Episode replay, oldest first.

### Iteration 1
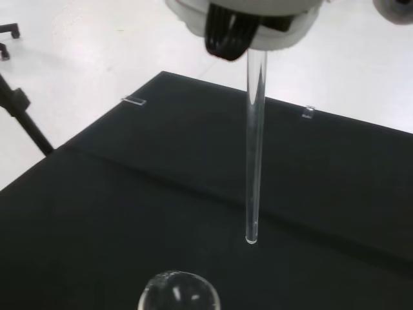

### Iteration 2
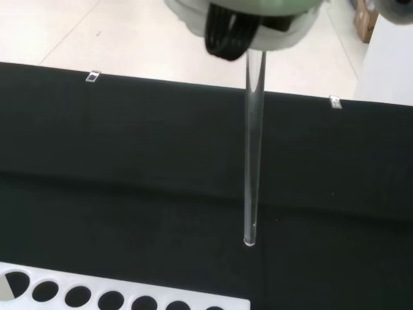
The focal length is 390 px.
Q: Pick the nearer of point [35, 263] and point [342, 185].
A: point [35, 263]
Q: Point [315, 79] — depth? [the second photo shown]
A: about 2.59 m
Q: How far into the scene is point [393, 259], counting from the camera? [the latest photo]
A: about 0.50 m
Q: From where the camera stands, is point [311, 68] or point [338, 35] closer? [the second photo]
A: point [311, 68]
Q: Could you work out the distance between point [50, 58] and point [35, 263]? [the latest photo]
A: about 2.26 m
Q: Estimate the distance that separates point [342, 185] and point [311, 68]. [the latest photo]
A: about 2.27 m
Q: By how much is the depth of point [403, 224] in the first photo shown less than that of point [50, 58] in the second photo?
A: 1.89 m
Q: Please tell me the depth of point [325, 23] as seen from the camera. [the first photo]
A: about 3.35 m
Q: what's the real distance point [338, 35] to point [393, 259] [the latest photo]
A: about 3.06 m
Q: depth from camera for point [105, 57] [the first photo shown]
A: about 2.71 m
